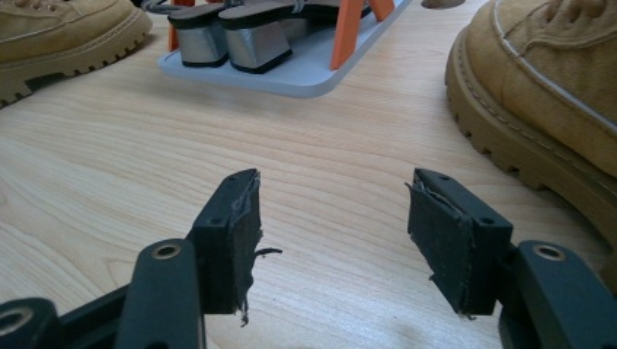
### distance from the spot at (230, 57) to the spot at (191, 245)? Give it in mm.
289

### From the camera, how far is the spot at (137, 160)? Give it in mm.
264

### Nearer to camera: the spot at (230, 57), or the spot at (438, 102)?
spot at (438, 102)

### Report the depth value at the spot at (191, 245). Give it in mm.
68

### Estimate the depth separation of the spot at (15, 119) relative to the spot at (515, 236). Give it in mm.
209

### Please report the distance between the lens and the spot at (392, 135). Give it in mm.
226

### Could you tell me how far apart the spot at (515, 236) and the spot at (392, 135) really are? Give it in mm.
101

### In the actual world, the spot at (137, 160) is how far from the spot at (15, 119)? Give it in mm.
229

